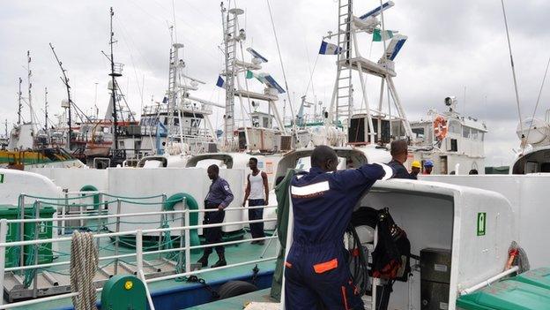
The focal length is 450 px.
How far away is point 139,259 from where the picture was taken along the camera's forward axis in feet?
16.2

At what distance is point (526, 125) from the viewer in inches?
404

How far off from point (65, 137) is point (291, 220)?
39.5 metres

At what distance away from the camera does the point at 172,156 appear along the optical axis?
1819cm

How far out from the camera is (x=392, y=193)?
13.9 ft

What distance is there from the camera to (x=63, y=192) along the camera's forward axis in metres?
11.0

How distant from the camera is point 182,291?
6.18 metres

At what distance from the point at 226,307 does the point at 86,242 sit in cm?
194

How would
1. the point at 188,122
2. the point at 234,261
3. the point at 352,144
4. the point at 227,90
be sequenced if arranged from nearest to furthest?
the point at 234,261 < the point at 352,144 < the point at 227,90 < the point at 188,122

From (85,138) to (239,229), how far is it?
3200 centimetres

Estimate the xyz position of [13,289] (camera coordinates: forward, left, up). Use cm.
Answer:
(559, 322, -165)

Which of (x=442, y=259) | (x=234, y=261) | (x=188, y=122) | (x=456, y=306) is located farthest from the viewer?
(x=188, y=122)

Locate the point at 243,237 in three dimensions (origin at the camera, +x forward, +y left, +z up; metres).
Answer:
(9.93, 0.69, -1.80)

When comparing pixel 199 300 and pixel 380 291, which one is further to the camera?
pixel 199 300

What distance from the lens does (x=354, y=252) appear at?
151 inches

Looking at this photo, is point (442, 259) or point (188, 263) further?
point (188, 263)

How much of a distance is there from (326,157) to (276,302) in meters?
2.50

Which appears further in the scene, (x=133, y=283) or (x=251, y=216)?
(x=251, y=216)

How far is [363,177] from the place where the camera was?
332cm

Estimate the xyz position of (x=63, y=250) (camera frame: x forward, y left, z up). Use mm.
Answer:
(8297, 3882, -1743)

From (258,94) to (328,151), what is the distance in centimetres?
1518

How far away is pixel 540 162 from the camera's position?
934cm

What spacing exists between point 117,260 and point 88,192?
12.1 feet
